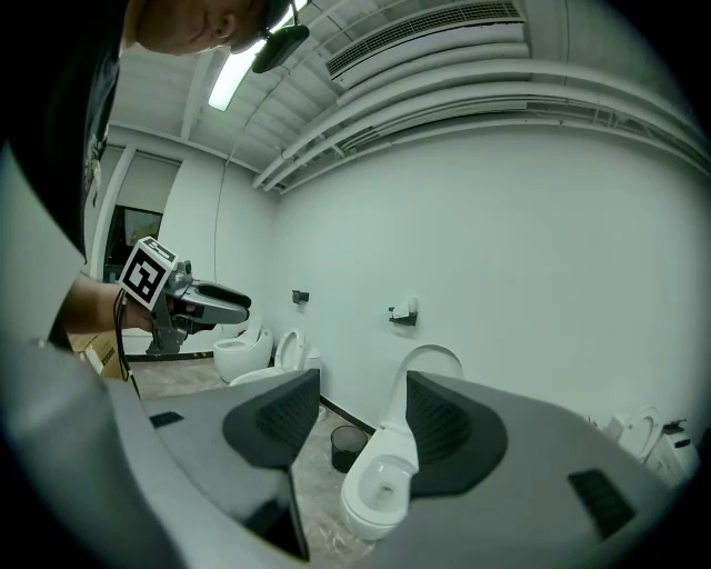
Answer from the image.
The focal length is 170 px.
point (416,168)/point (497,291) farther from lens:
point (416,168)
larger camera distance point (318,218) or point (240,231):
point (240,231)
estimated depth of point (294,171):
2.3 m
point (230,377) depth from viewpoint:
1.5 m
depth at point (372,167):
1.4 m
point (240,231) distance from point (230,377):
2.0 m
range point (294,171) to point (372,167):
1.6 m
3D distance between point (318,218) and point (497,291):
1.8 m
